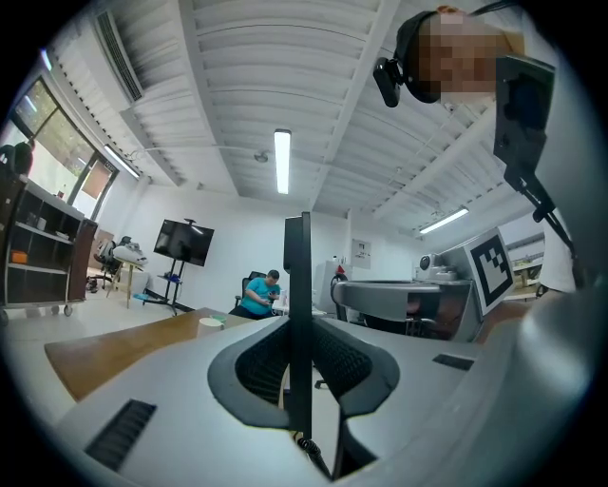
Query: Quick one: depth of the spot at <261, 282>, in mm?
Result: ~2223mm.
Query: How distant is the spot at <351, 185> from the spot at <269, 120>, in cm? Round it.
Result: ~177cm.
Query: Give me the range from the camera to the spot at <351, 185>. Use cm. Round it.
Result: ~254cm.
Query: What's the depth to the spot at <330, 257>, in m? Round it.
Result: ~3.02m.
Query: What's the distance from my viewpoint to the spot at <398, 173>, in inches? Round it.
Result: ~78in.
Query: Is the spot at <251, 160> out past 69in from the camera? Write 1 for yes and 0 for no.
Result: 1
